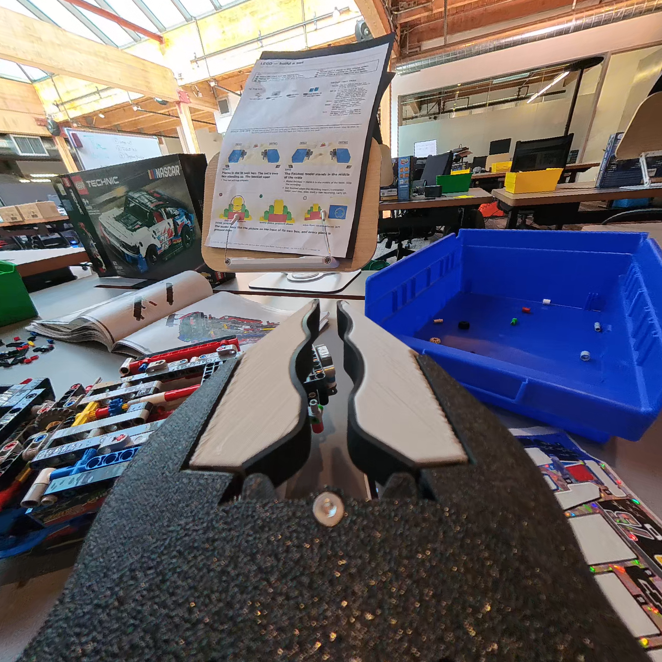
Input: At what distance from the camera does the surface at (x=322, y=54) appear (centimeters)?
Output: 55.6 centimetres
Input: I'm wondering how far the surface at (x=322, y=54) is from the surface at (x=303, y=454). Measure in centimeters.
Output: 75.8 centimetres
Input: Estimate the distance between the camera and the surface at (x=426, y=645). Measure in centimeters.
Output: 3.7 centimetres
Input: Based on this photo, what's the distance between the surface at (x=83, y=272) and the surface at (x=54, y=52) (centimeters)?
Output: 603.3 centimetres
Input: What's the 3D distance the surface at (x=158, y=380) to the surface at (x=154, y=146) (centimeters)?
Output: 397.3 centimetres
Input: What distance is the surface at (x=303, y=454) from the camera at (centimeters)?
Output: 7.6 centimetres
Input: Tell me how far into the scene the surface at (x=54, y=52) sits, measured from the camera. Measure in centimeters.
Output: 412.2 centimetres
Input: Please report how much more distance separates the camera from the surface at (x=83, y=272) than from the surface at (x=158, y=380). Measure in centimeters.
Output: 71.0 centimetres
